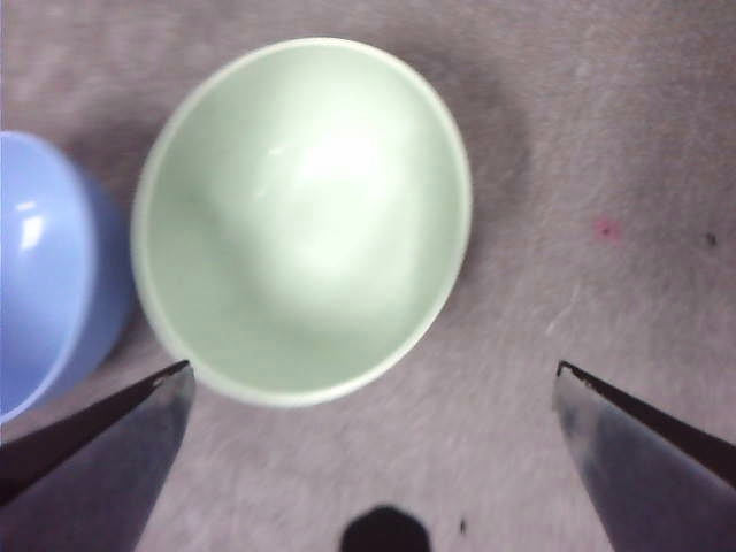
In the direction the gripper is pointing, how far off is the top bowl at pixel x=303, y=209, in metres? A rough figure will do. -> around 0.13 m
In this wrist-cam shot, is the top bowl at pixel x=303, y=209 on the left or the right side of the fingers? -> left
Lateral shift needed to align the end effector with the blue bowl at pixel x=67, y=278, in metres? A rough figure will do. -> left 0.17 m
If the hand keeps moving straight where it points, how far until the fingertips are level with the blue bowl at pixel x=67, y=278, in metres? A rough figure will do. -> around 0.16 m
